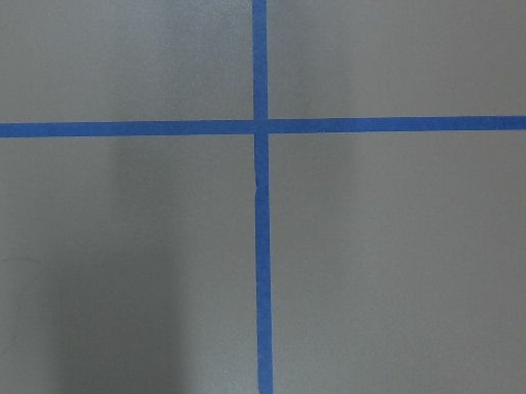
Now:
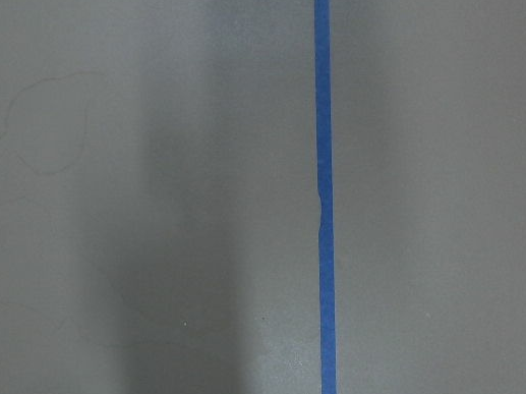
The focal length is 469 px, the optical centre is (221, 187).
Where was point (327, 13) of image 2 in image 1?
[267, 206]
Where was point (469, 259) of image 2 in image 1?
out of view
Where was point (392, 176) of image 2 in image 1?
[331, 371]
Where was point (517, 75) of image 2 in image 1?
[447, 273]
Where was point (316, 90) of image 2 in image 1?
[257, 282]
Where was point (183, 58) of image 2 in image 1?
[123, 246]
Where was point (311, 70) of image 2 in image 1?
[252, 262]
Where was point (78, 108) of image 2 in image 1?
[10, 295]
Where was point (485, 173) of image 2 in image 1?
[420, 368]
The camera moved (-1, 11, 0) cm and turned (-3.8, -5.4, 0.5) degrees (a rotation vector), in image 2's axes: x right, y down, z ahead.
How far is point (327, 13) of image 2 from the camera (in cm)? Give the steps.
Same point in image 1: (267, 206)
Lens distortion: small
With the camera's turn undone = (267, 206) rotated by (3.8, 5.4, -0.5) degrees = (312, 174)
Parallax in y = 174 - 13 = 161 px
Pixels from centre = 174 - 187 = -13 px
Depth = (focal length * move down - pixels from centre * move ahead) / parallax = (469 * 11 - (-13) * 0) / 161 = (5159 - 0) / 161 = 5159 / 161 = 32.0 cm
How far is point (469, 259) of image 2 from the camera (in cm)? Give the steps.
Same point in image 1: out of view, so can't triangulate
Estimated depth ~ 31.3 cm
